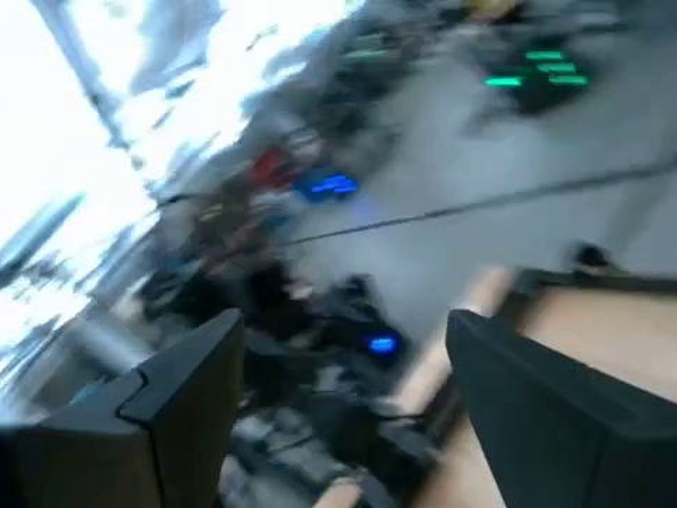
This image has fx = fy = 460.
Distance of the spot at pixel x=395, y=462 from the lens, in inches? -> 26 in or so.
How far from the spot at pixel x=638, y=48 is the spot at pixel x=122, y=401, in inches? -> I get 154 in.
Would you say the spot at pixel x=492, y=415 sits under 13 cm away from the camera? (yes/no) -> yes
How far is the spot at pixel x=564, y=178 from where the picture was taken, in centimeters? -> The spot at pixel x=564, y=178 sits about 273 cm away.
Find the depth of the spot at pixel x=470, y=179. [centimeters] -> Approximately 387 cm.
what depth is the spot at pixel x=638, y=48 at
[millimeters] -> Depth: 3128 mm.
